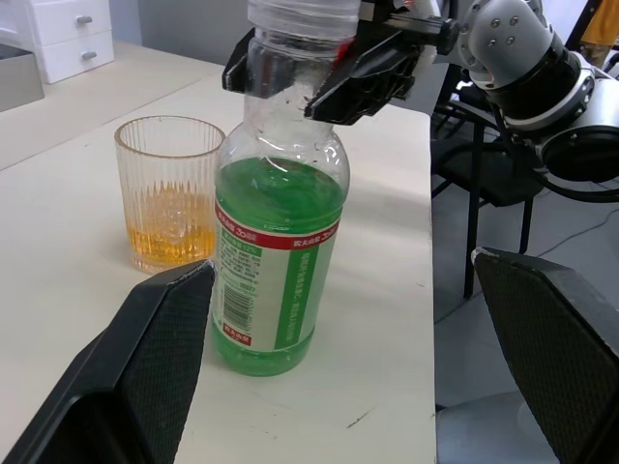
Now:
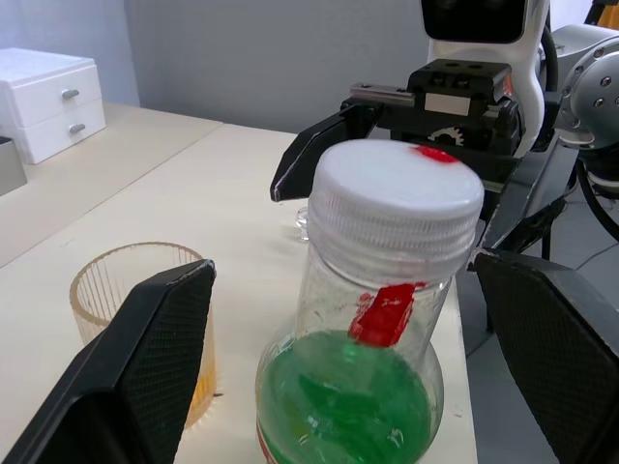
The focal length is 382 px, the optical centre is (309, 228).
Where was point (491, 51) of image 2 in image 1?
out of view
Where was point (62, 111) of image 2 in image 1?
[76, 36]
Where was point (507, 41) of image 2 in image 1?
out of view
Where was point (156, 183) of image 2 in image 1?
[164, 108]
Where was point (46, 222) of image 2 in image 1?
[66, 129]
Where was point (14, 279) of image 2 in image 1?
[42, 168]
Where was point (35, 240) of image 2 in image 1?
[57, 141]
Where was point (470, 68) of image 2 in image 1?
out of view
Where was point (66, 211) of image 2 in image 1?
[83, 122]
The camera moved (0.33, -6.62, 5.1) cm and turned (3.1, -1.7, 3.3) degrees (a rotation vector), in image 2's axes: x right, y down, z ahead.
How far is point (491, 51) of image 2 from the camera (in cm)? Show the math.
Match in image 1: out of view, so can't triangulate
Estimated depth ≈ 15.2 cm
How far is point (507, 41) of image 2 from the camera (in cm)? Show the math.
Match in image 1: out of view, so can't triangulate
Estimated depth ≈ 14.6 cm
